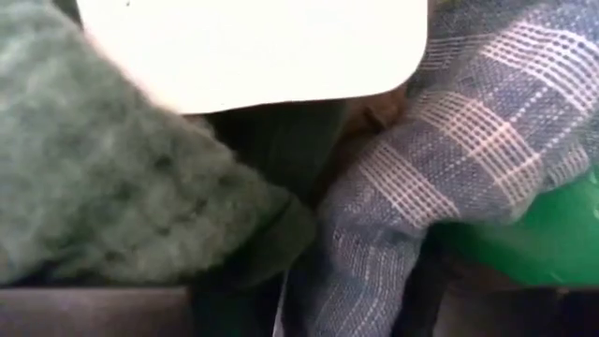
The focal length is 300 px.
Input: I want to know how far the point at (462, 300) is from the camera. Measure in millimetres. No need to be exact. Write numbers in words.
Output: fifty-five millimetres
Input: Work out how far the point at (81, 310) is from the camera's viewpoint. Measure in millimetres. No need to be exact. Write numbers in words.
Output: thirty-five millimetres
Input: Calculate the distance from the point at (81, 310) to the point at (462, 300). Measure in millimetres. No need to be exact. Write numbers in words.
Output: fifty-nine millimetres
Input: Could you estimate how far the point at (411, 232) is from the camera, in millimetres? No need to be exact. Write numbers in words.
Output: sixty-seven millimetres
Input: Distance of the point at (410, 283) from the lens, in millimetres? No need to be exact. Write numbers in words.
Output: seventy-two millimetres
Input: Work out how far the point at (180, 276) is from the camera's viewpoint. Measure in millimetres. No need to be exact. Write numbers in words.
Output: fifty-eight millimetres
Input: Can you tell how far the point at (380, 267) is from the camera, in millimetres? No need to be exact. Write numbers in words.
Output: sixty-nine millimetres
